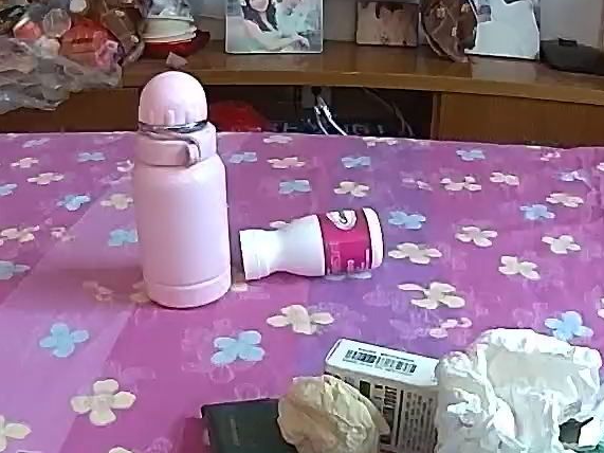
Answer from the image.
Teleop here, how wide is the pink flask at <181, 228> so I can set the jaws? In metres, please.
about 0.065 m
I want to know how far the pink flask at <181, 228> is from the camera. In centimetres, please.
about 44.4 cm
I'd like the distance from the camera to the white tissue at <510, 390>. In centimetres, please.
about 29.1 cm
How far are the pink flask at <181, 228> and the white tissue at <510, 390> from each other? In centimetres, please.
about 25.7 cm
